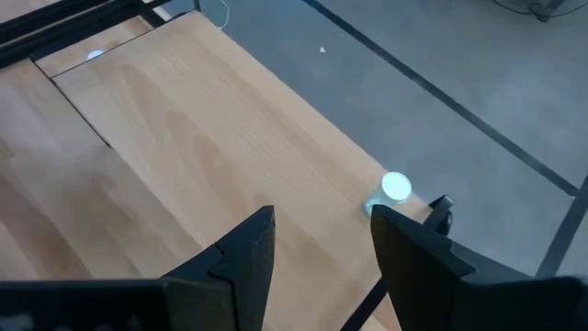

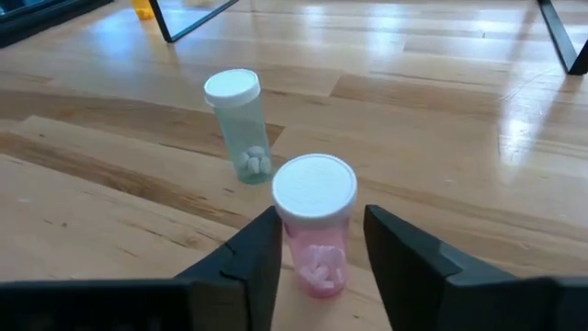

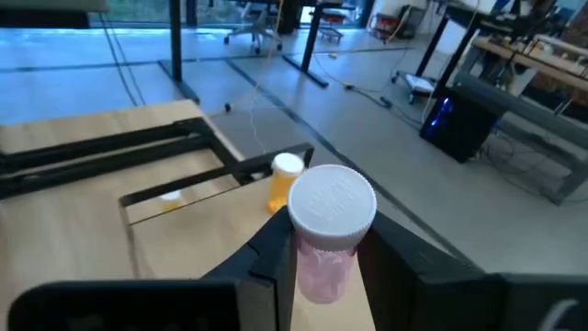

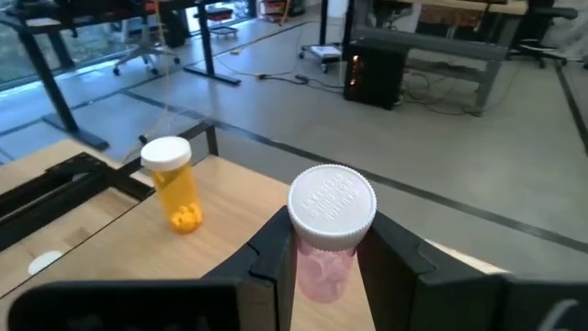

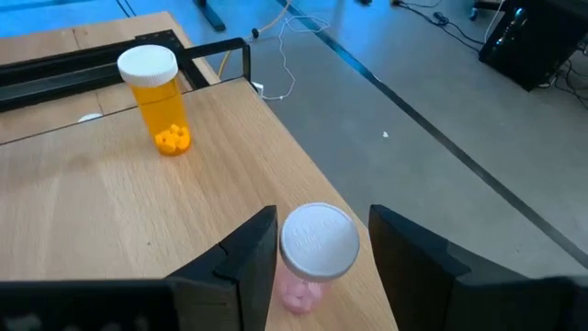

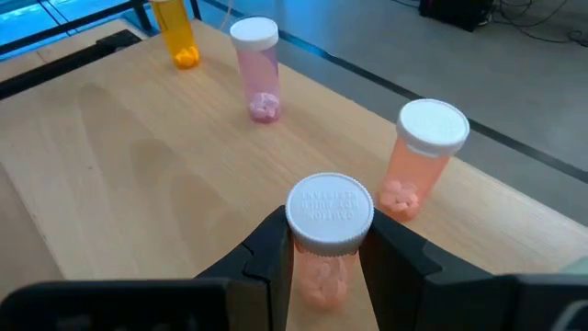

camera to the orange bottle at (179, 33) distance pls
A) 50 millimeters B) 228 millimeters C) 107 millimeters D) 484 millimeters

B) 228 millimeters

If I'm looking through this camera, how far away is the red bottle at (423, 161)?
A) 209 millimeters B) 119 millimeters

B) 119 millimeters

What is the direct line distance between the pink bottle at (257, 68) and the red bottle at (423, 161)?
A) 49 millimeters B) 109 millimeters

B) 109 millimeters

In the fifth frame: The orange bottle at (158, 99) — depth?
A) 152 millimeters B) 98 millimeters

A) 152 millimeters

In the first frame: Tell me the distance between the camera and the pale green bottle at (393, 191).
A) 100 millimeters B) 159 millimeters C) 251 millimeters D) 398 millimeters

C) 251 millimeters

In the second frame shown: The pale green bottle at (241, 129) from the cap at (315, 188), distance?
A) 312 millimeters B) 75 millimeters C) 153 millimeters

B) 75 millimeters

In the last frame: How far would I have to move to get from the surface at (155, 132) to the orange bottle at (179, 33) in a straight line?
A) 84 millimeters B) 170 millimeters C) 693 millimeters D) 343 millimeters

A) 84 millimeters

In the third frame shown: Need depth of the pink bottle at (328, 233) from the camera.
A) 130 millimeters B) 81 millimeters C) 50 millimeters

B) 81 millimeters

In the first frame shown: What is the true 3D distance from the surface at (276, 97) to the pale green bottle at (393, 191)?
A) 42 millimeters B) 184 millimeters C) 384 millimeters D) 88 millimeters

B) 184 millimeters

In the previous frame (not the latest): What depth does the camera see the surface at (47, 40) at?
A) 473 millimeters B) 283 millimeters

A) 473 millimeters

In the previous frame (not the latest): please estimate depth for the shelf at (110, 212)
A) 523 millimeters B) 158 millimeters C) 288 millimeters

B) 158 millimeters

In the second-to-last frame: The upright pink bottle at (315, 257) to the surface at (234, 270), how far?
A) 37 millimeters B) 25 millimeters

A) 37 millimeters

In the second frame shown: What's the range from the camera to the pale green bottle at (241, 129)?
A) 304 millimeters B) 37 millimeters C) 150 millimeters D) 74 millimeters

C) 150 millimeters

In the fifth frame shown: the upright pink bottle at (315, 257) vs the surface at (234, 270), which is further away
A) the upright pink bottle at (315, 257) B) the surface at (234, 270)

A) the upright pink bottle at (315, 257)

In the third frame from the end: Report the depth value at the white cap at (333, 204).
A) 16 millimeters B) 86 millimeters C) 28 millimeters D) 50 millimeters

B) 86 millimeters

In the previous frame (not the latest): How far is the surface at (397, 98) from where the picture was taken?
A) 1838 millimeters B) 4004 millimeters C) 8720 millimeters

A) 1838 millimeters

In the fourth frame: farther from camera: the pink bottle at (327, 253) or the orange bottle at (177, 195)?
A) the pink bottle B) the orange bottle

B) the orange bottle

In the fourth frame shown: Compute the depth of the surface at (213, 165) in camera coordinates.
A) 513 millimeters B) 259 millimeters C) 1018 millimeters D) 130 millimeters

B) 259 millimeters

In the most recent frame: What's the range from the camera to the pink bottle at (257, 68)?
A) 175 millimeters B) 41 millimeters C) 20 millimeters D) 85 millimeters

A) 175 millimeters

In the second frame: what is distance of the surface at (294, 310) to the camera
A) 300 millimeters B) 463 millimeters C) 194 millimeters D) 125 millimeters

D) 125 millimeters

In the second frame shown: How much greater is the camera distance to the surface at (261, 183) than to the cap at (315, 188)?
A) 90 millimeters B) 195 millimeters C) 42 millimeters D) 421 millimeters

A) 90 millimeters

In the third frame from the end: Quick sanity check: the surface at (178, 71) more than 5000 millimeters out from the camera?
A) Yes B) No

B) No

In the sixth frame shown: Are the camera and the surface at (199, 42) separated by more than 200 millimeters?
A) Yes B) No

A) Yes

